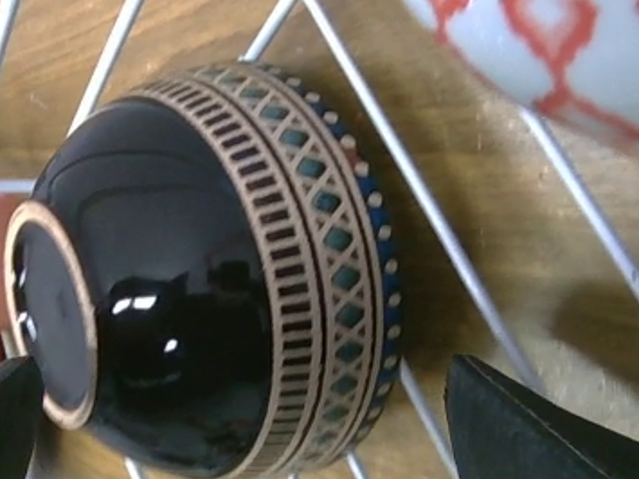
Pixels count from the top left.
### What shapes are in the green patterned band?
diamonds in a crisscross

### Distance between the dark bowl at (213, 298) and pixel (564, 42) please
(Unit: meters) A rough figure will do. Tell me briefly.
About 0.08 metres apart.

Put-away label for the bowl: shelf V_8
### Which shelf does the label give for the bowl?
shelf V_8

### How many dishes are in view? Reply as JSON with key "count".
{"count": 2}

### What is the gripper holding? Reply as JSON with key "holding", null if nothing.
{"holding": null}

